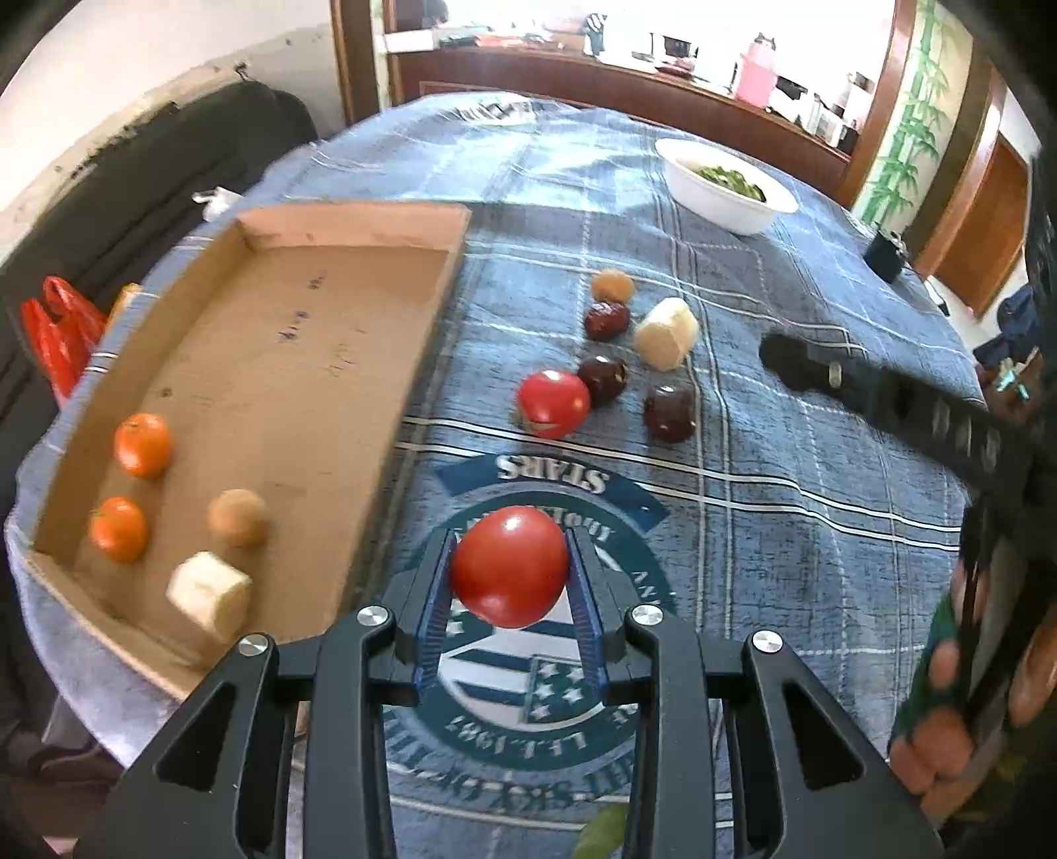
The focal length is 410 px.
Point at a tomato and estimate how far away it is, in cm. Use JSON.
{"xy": [512, 561], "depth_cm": 10.0}
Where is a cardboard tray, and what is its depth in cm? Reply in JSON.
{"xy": [277, 359], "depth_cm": 20.9}
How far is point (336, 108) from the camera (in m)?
1.001
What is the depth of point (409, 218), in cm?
25.1
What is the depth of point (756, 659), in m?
0.059
